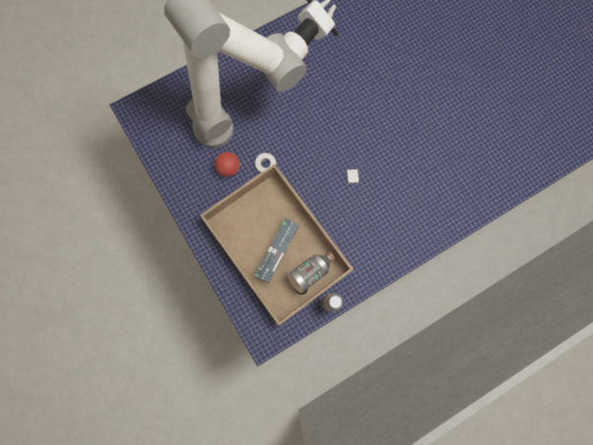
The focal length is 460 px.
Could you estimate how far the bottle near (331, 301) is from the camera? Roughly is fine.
4 feet
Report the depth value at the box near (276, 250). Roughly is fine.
4 feet
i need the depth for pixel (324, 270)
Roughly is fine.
4 feet
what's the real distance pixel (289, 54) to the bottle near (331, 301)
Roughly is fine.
2 feet
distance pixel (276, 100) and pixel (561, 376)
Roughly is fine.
6 feet
